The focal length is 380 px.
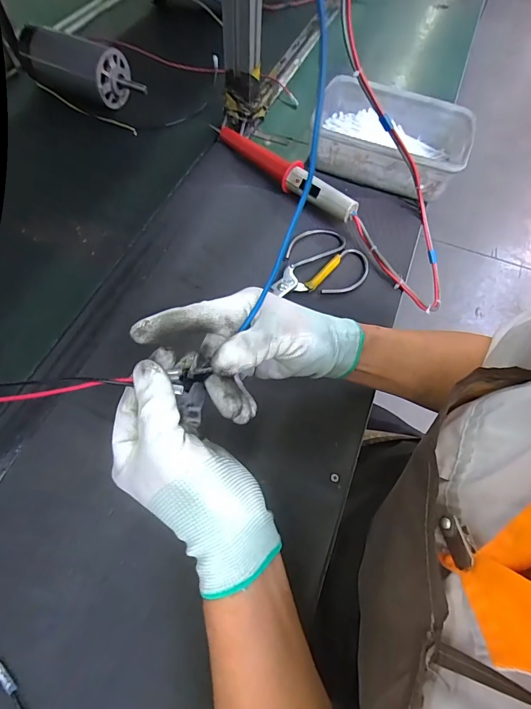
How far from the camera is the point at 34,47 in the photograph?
61.6 cm

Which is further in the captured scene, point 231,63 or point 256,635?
point 231,63

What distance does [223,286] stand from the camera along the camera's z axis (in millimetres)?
471

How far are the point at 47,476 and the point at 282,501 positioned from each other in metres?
0.220

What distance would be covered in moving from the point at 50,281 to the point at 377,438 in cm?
45.4

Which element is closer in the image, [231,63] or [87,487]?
[87,487]

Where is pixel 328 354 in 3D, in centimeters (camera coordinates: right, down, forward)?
(5.2, 0.0, 31.2)

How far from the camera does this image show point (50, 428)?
0.370 m

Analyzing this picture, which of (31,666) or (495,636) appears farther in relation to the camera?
(31,666)

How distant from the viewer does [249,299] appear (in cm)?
28.7

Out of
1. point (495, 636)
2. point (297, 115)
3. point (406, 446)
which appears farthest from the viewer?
point (297, 115)

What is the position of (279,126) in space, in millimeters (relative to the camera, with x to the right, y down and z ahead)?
(25, -391, 646)

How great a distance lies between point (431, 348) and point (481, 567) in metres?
0.211

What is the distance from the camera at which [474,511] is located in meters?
0.212

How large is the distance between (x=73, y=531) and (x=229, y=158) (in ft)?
1.774

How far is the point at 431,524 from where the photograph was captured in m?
0.200

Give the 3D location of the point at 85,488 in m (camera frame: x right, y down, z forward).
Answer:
(-0.166, 0.124, 0.347)

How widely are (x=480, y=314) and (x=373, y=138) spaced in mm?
1043

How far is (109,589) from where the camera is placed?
30.8 centimetres

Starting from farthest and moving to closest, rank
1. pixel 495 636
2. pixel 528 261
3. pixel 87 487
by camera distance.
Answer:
pixel 528 261 > pixel 87 487 > pixel 495 636

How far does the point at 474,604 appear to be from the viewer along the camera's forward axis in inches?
6.49

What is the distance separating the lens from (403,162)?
20.04 inches

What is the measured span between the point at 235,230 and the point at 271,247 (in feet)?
0.190
